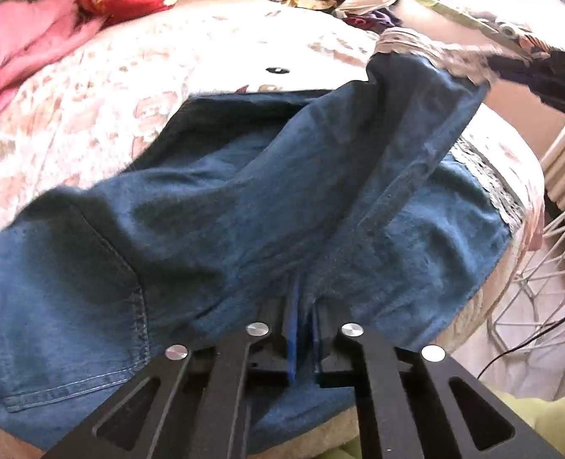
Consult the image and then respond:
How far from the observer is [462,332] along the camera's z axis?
0.170m

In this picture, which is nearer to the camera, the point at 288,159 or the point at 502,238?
the point at 288,159

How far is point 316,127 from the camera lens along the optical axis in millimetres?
158

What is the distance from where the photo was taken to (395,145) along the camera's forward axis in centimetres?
13.5

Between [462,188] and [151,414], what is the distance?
25.2 cm

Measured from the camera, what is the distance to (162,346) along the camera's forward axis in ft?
0.350

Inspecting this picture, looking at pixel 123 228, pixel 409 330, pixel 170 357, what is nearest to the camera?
pixel 170 357

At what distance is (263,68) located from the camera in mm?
280

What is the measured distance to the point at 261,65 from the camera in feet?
0.943

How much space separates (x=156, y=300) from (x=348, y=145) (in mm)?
148

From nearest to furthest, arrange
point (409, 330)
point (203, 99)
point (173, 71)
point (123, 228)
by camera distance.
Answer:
point (123, 228)
point (409, 330)
point (203, 99)
point (173, 71)

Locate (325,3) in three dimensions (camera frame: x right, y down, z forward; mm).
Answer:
(249, -1496, 1207)

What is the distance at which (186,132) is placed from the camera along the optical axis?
0.161 m

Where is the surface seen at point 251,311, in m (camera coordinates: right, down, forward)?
(-0.016, 0.041, 0.127)

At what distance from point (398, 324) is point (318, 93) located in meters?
0.184

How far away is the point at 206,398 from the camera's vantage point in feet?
0.166

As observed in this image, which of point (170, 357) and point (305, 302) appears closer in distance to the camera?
point (170, 357)

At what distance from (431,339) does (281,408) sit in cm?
9.7

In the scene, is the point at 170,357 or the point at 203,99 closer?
the point at 170,357

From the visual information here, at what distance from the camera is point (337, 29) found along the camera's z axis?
458 millimetres

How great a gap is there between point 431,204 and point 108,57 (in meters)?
0.541

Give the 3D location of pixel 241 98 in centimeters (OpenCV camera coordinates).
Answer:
(-3.1, -9.2, 16.6)

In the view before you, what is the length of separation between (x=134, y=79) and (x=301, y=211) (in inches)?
11.26
